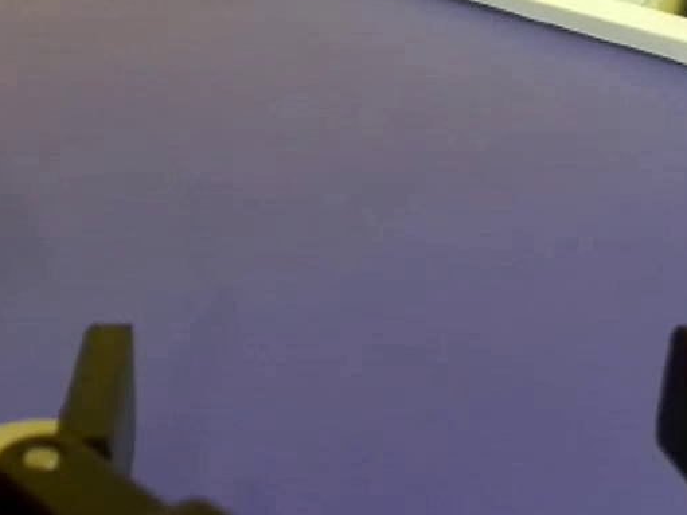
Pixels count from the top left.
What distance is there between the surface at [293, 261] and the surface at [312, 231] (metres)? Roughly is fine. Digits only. 0.03
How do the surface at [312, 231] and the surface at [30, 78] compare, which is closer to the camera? surface at [312, 231]
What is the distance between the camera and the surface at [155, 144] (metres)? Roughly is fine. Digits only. 0.62
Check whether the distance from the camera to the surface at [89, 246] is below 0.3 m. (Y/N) N
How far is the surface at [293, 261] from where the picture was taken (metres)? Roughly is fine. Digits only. 0.51
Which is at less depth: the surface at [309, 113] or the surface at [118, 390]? surface at [118, 390]
